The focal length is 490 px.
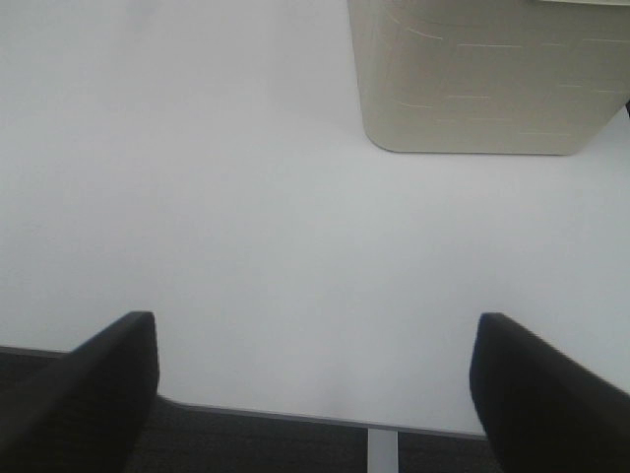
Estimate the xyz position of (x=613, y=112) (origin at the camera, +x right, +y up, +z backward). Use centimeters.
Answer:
(24.4, 8.7, -40.6)

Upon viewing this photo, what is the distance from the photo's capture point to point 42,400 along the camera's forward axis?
7.7cm

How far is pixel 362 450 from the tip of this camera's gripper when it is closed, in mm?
248

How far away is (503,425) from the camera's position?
10.5 centimetres

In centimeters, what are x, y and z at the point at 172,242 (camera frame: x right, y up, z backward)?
(-11.4, -1.9, -39.5)

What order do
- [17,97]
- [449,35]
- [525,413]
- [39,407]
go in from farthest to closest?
[17,97] > [449,35] > [525,413] > [39,407]

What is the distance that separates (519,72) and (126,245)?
0.326 metres

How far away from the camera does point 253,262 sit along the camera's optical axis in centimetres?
39.0

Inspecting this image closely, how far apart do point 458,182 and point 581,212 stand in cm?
10.7

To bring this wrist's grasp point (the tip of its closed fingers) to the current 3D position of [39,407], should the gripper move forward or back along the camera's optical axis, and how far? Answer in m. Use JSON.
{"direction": "back", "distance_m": 0.045}

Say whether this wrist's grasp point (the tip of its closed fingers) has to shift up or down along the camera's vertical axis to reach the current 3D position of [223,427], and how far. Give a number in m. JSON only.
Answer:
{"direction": "down", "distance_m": 0.108}

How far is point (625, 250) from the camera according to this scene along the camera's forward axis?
16.33 inches

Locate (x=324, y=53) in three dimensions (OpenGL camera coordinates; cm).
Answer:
(1.0, 17.6, -52.4)

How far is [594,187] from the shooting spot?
44.9cm

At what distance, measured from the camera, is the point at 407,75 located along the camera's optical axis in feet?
1.217

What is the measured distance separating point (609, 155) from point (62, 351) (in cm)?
49.6

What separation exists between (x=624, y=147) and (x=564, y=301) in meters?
0.191

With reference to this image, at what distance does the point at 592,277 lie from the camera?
399mm

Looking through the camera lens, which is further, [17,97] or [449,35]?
[17,97]

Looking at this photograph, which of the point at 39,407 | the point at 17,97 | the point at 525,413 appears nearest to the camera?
the point at 39,407

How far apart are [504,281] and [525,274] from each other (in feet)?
0.063

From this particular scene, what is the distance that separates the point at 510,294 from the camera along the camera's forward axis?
1.272 feet

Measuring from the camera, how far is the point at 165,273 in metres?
0.380

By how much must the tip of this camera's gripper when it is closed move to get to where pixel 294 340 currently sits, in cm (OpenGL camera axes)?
(-1.5, -5.7, -23.7)

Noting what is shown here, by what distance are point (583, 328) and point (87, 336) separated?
14.33 inches

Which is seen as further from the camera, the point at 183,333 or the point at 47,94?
the point at 47,94

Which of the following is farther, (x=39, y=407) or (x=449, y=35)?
(x=449, y=35)
